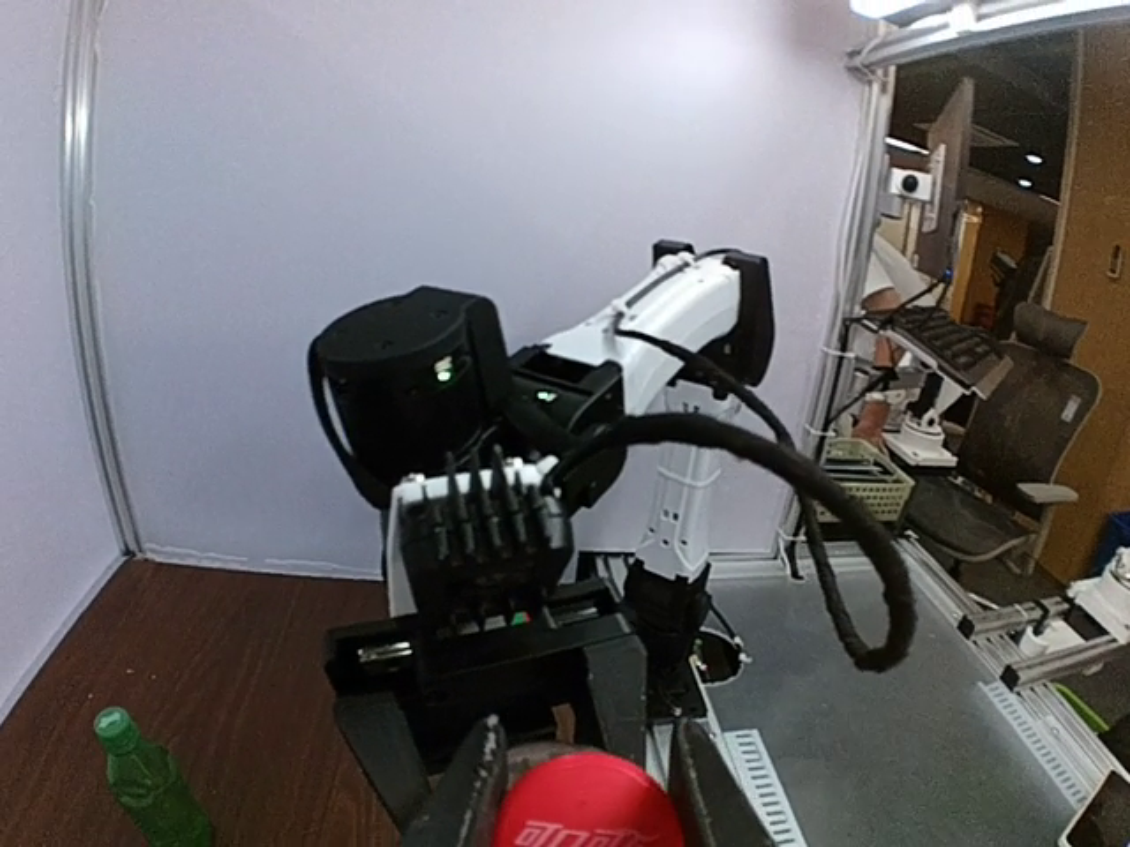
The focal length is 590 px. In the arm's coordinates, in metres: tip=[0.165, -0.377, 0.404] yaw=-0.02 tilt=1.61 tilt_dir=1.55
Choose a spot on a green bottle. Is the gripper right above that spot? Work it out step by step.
Green bottle: pixel (150, 787)
Going straight down, the gripper lands: below the image
Offset right in the image ≈ -0.301 m
Offset up in the image ≈ 0.116 m
Image right, in the arm's axes = (cos(yaw), sin(yaw)) = (cos(-0.02), sin(-0.02)) = (1.000, -0.020)
Image up, in the arm's axes = (-sin(yaw), cos(yaw)) = (0.020, 1.000)
Move = offset right * image right + offset up * image up = -0.301 * (1.000, -0.020) + 0.116 * (0.020, 1.000) = (-0.299, 0.122) m
Target = tip + move = (0.165, -0.377) + (-0.299, 0.122) = (-0.134, -0.255) m
Distance to move = sqrt((-0.299)^2 + 0.122^2) = 0.323 m
Lined up (within 0.02 m)? 0.323 >= 0.02, so no
